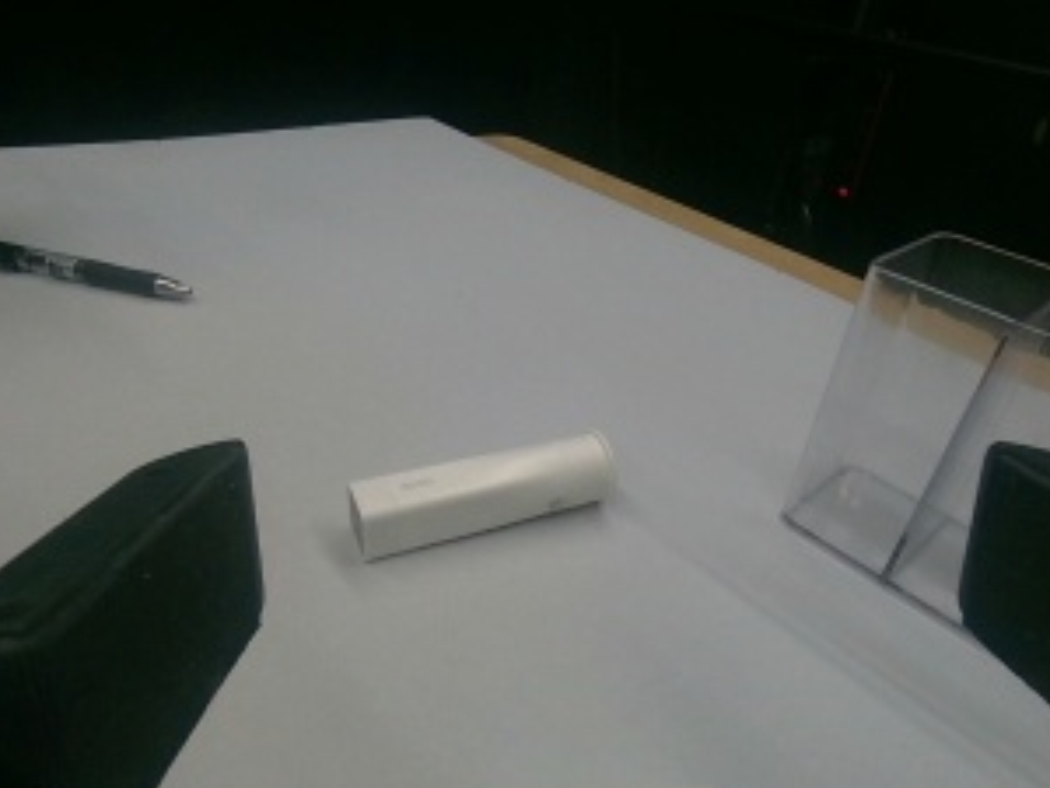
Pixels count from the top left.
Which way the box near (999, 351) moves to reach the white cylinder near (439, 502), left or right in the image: left.
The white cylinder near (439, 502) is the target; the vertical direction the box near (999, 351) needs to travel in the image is down.
